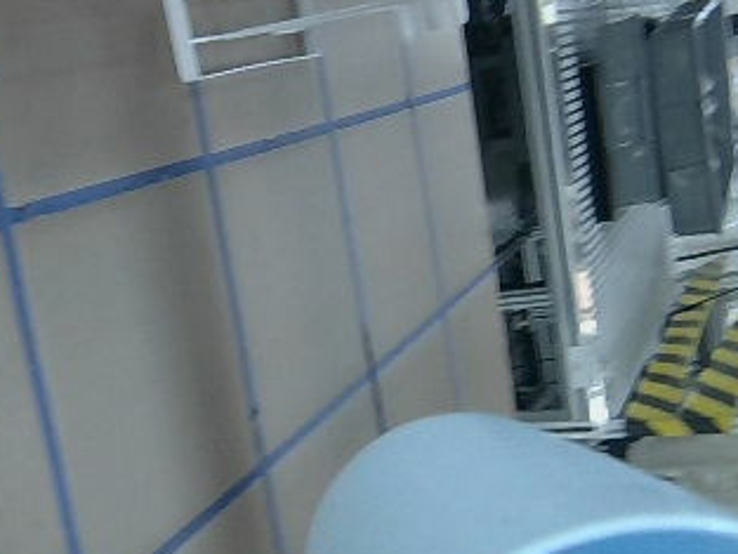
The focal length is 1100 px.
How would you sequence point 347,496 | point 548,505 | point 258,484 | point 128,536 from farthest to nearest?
1. point 258,484
2. point 128,536
3. point 347,496
4. point 548,505

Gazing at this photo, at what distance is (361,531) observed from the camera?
180mm

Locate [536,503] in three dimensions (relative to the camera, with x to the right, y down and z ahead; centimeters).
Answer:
(2.4, 3.3, 16.0)

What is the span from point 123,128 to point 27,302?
15.8 centimetres

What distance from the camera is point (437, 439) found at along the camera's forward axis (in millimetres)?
202

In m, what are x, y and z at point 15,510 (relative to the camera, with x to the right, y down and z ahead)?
(-0.190, 0.126, 0.574)

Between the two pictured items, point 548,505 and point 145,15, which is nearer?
point 548,505

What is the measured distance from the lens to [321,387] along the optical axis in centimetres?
94.8

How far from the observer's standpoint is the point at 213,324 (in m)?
0.790

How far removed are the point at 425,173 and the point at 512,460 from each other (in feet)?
3.511

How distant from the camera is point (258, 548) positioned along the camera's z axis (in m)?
0.818

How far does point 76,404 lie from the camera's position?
633mm

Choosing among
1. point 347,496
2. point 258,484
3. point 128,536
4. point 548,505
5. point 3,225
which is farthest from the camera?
point 258,484

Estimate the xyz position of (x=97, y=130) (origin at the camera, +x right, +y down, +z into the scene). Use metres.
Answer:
(-0.169, -0.091, 0.679)

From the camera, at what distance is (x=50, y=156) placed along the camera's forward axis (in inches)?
24.88

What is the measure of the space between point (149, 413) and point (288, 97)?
0.346m

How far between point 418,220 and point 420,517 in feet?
3.426

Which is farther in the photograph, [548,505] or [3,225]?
[3,225]

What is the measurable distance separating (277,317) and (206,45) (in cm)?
21.9

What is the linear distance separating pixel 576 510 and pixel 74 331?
522 mm

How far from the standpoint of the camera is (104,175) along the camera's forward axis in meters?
0.682

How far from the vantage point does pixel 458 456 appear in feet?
0.618

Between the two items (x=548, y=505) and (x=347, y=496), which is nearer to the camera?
(x=548, y=505)
